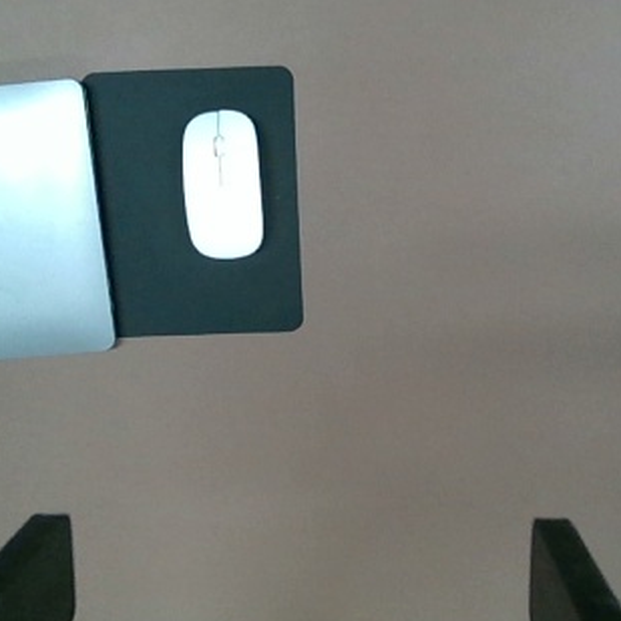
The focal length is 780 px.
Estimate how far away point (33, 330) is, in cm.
61.8
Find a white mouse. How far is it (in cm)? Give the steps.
Location: (220, 143)
Edges: (216, 111), (227, 258)
Apparent span = √((227 − 216)² + (258 − 111)²) = 147 px
True span ≈ 11.3 cm
Distance from the camera = focal length × true span ÷ apparent span = 780 × 11.3 ÷ 147 = 60.0 cm
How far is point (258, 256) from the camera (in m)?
0.619
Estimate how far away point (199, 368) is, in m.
0.632
